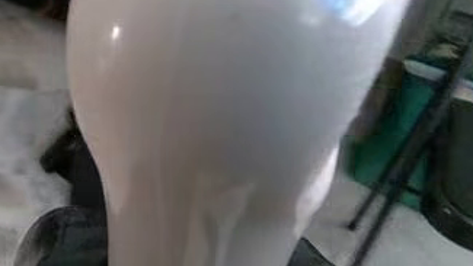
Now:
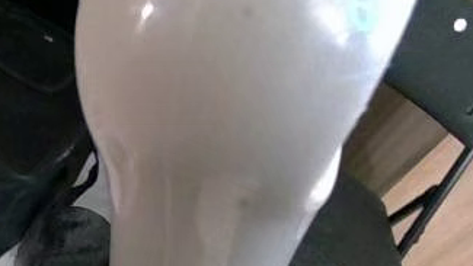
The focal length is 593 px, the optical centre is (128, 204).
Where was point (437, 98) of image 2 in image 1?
out of view
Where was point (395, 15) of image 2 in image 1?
on the gripper
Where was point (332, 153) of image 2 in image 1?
on the gripper
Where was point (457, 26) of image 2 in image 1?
out of view
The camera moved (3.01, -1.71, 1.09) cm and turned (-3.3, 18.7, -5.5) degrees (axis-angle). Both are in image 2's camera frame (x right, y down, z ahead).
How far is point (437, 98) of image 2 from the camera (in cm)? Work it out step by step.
In image 1: out of view, so can't triangulate
Estimated depth ≈ 95.2 cm
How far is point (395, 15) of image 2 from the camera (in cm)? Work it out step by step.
In image 1: it moves with the camera, so can't triangulate
Estimated depth ≈ 6.1 cm
